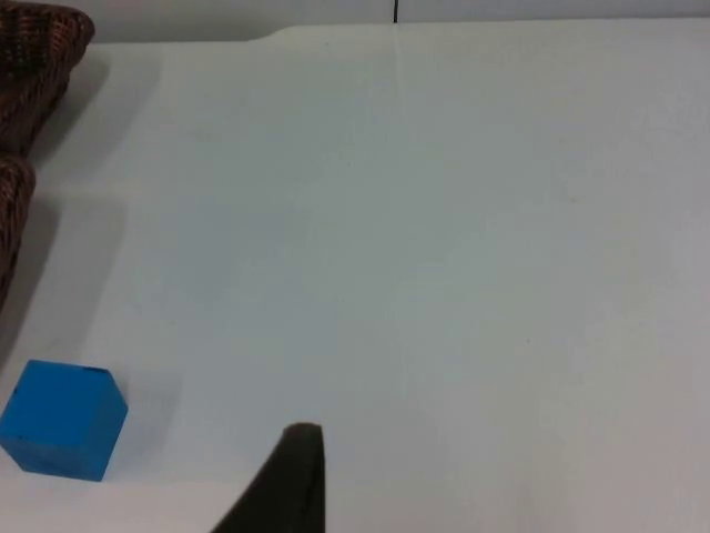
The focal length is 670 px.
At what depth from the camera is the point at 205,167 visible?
578 millimetres

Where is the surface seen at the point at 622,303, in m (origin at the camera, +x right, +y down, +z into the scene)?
(0.192, 0.013, 0.487)

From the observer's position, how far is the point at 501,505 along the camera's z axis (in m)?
0.395

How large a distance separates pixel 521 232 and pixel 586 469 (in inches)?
7.68

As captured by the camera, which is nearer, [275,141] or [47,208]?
[47,208]

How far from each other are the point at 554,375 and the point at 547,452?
0.056m

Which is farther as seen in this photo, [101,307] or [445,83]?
[445,83]

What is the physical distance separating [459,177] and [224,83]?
250mm

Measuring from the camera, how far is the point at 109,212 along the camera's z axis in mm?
543

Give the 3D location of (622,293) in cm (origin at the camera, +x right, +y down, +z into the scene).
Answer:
(19.5, 0.6, 49.3)

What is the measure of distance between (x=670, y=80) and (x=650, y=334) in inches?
12.37

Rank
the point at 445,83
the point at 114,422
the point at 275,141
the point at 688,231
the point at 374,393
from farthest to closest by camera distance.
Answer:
1. the point at 445,83
2. the point at 275,141
3. the point at 688,231
4. the point at 374,393
5. the point at 114,422

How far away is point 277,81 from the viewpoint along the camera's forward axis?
65.5 cm

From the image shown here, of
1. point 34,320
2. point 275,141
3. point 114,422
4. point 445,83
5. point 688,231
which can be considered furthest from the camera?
point 445,83

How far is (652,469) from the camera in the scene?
409mm

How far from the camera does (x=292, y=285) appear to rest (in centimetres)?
49.7

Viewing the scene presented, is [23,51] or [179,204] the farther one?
[23,51]

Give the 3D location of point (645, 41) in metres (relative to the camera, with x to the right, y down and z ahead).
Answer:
(0.299, -0.251, 0.701)

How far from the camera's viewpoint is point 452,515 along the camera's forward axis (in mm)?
392

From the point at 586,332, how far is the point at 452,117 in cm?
25.0

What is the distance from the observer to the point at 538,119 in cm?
62.0

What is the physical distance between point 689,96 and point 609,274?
253 millimetres

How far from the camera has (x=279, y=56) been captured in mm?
682
